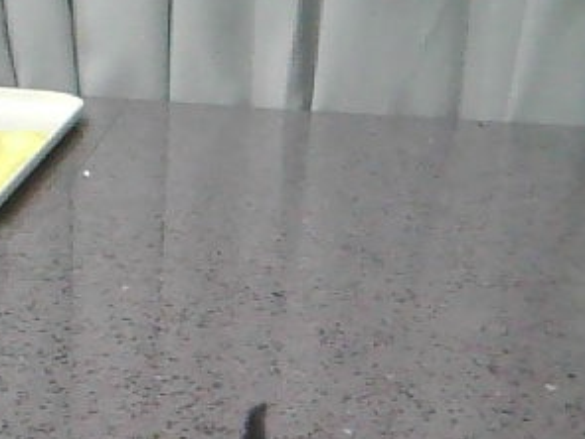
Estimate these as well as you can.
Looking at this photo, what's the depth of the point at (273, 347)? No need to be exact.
~38 centimeters
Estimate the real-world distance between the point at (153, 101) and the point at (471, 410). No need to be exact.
~47 centimeters
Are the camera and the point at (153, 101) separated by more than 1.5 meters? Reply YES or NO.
NO
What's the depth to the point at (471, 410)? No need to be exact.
~35 centimeters
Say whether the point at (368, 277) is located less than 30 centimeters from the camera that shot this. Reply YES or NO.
NO
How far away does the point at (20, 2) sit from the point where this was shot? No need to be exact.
~74 centimeters
